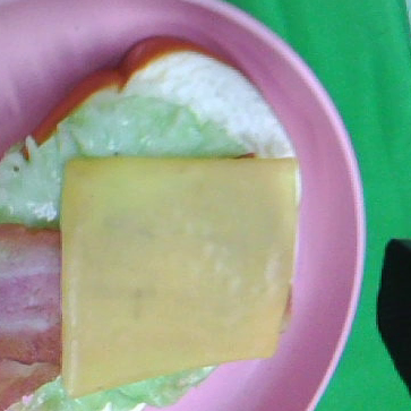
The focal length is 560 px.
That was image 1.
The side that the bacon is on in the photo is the left.
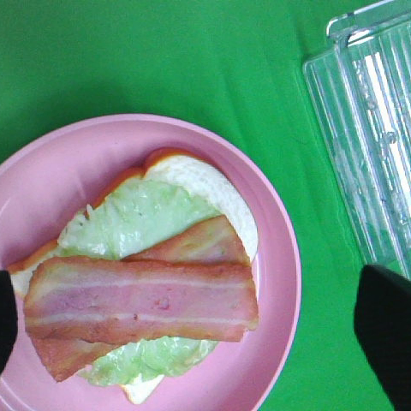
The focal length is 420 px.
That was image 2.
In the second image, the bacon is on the left.
